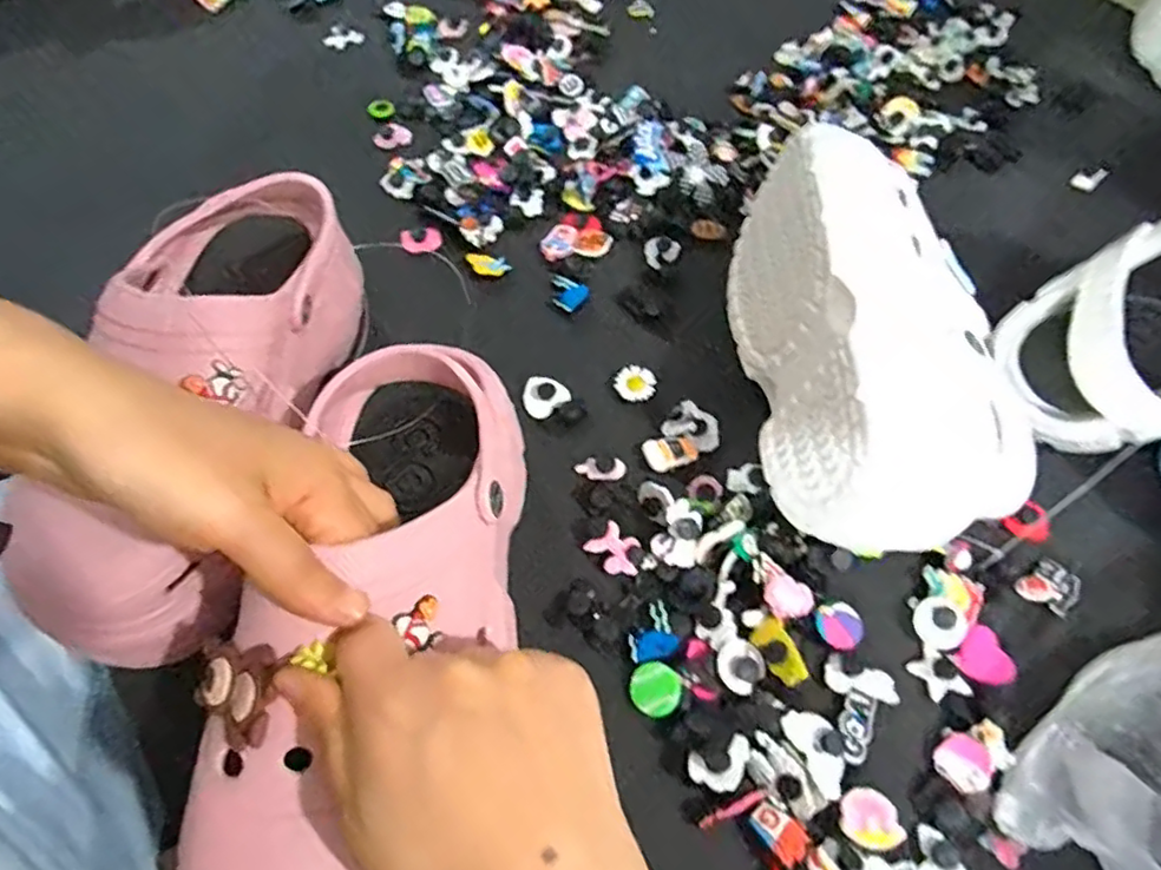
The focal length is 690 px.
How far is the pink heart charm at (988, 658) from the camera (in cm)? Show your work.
Endpoints: (967, 633), (1014, 681)
Physical size ≈ 3.3 cm
Size in pixels = √((1014 − 967)² + (681 − 633)²) = 67 px
Distance = focal length × physical size ÷ size in pixels = 690 × 3.3 ÷ 67 = 34.0 cm
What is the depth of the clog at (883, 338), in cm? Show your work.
Endpoints: (788, 139), (951, 542)
Physical size ≈ 23.6 cm
Size in pixels = √((951 − 788)² + (542 − 139)²) = 435 px
Distance = focal length × physical size ÷ size in pixels = 690 × 23.6 ÷ 435 = 37.4 cm
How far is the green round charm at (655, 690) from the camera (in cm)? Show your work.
Endpoints: (655, 661), (655, 719)
Physical size ≈ 2.8 cm
Size in pixels = 719 − 661 = 58 px
Distance = focal length × physical size ÷ size in pixels = 690 × 2.8 ÷ 58 = 33.3 cm
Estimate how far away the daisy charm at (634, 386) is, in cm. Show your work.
Endpoints: (612, 383), (657, 383)
Physical size ≈ 2.7 cm
Size in pixels = 657 − 612 = 45 px
Distance = focal length × physical size ÷ size in pixels = 690 × 2.7 ÷ 45 = 41.4 cm
